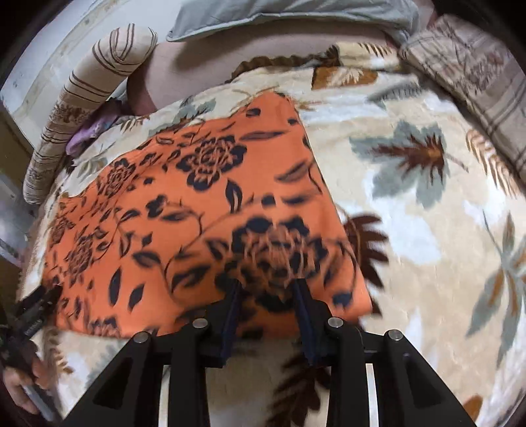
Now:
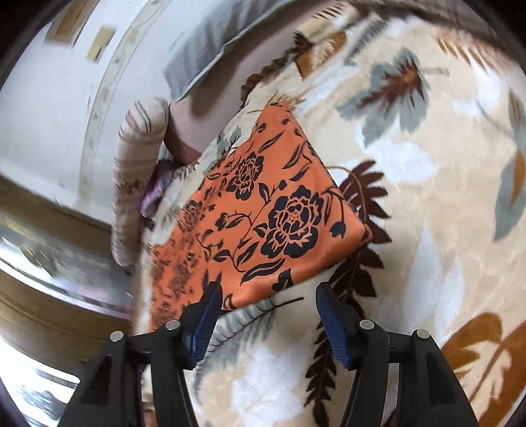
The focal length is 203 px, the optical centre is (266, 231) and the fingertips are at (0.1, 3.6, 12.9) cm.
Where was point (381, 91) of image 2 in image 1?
[403, 149]
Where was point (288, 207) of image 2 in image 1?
[269, 235]
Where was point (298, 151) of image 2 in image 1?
[303, 167]
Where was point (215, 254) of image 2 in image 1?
[136, 250]
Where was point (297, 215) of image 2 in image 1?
[285, 257]
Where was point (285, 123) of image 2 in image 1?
[291, 124]
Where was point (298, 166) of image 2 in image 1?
[298, 186]
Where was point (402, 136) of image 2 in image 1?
[417, 208]
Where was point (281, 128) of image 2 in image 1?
[284, 126]
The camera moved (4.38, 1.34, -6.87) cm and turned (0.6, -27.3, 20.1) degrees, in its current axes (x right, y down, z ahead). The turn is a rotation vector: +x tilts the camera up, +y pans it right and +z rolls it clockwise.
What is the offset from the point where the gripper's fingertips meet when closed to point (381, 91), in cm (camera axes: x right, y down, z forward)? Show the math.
Same point in image 1: (403, 149)
Lens distortion: noticeable, but triangulation still works here
With the camera's turn undone = (403, 149) rotated by (-0.6, 27.3, -20.1) degrees = (552, 11)
Parallax in x = 552 - 381 = 171 px
Pixels from centre = 552 - 266 = 286 px
Depth = (focal length * move right - pixels from centre * move ahead) / parallax = (203 * 4.38 - 286 * (-6.87)) / 171 = (889.14 - (-1964.82)) / 171 = 2853.96 / 171 = 16.7 cm
Right of the camera ≈ 13.6 cm
Down from the camera ≈ -16.7 cm
From the fingertips = (right, down, depth) - fingertips = (13.6, -16.7, 16.7) - (0.1, 3.6, 12.9) = (13.5, -20.3, 3.8) cm
Between the fingers? no
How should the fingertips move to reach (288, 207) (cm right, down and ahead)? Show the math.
Same point in image 1: (269, 235)
Lens distortion: small
With the camera's turn undone = (269, 235) rotated by (-0.6, 27.3, -20.1) degrees = (374, 218)
Parallax in x = 374 - 288 = 86 px
Pixels from centre = 374 - 266 = 108 px
Depth = (focal length * move right - pixels from centre * move ahead) / parallax = (203 * 4.38 - 108 * (-6.87)) / 86 = (889.14 - (-741.96)) / 86 = 1631.1 / 86 = 19.0 cm
Right of the camera = (x - centre x) * depth / focal length = (288 - 266) * 19.0 / 203 = 2.1 cm
Down from the camera = (y - centre y) * depth / focal length = (207 - 231) * 19.0 / 203 = -2.2 cm
From the fingertips = (right, down, depth) - fingertips = (2.1, -2.2, 19.0) - (0.1, 3.6, 12.9) = (2.0, -5.8, 6.1) cm
Between the fingers? no
